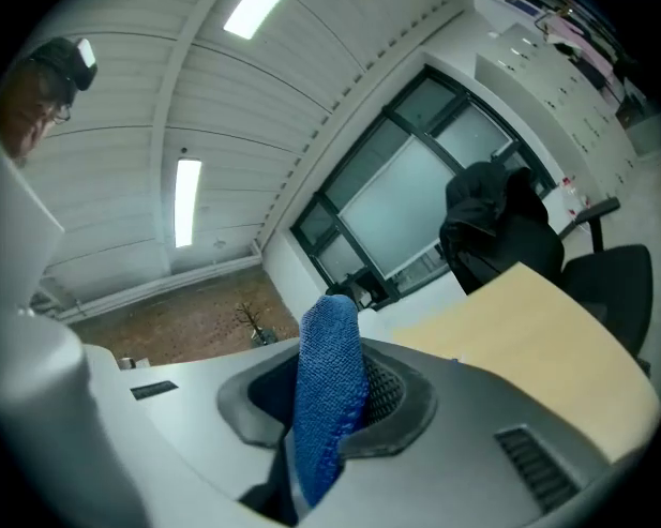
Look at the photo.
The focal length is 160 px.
Question: If I'm looking through this camera, how far away is pixel (230, 179) (meters)?
Answer: The picture puts pixel (230, 179) at a depth of 1.74 metres.

Question: Pixel (213, 217) closer than pixel (296, 231)?
Answer: Yep.

Question: what is distance of pixel (212, 355) to the camera
[meters]
Answer: Pixel (212, 355) lies at roughly 2.10 metres from the camera.

Question: depth of pixel (403, 297)
[meters]
Answer: By my estimate, pixel (403, 297) is 2.28 metres from the camera.

Question: Do you think pixel (358, 172) or pixel (269, 271) is closer to the camera?
Answer: Of pixel (358, 172) and pixel (269, 271), the lower depth value goes to pixel (358, 172).

Question: Measure how far pixel (296, 231) and pixel (358, 172) are from each other. [meters]
Answer: A straight line from pixel (296, 231) to pixel (358, 172) would be 1.64 metres long.

